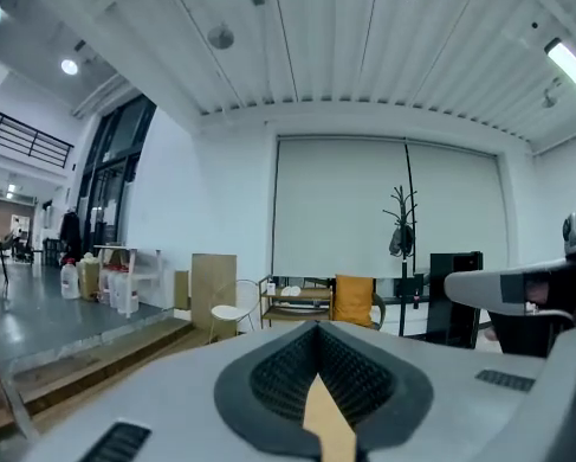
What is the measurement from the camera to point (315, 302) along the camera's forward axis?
78.00 inches

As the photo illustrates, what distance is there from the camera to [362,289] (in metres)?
1.656

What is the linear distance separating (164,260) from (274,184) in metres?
1.809

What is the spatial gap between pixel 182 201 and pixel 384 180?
2.669 m

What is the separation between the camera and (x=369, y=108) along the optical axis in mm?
1842

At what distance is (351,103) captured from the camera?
188.9cm

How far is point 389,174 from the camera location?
2.009 m

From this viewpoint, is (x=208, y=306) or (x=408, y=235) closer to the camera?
(x=408, y=235)

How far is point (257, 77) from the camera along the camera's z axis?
1679 millimetres

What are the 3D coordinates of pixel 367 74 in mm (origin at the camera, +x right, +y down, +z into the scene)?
(796, -1728, 1465)

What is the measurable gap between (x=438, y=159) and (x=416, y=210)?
891 millimetres

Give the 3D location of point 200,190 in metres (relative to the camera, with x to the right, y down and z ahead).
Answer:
(-1.155, -0.532, 2.266)

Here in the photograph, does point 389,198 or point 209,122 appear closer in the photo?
point 389,198

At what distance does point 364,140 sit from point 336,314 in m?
2.181

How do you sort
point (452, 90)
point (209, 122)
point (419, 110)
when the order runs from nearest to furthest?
point (452, 90), point (419, 110), point (209, 122)

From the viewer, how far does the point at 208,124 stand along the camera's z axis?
226.3 cm

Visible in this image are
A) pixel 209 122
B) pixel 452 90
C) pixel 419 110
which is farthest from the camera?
pixel 209 122

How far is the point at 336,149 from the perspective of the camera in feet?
7.144

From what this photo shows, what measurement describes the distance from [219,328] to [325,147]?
2.607 meters

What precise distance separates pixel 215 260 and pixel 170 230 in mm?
847

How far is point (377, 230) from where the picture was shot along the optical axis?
196.6cm

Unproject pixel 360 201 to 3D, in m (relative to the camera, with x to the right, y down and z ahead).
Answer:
(0.868, -0.359, 2.045)

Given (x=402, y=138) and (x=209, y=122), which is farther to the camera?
(x=209, y=122)
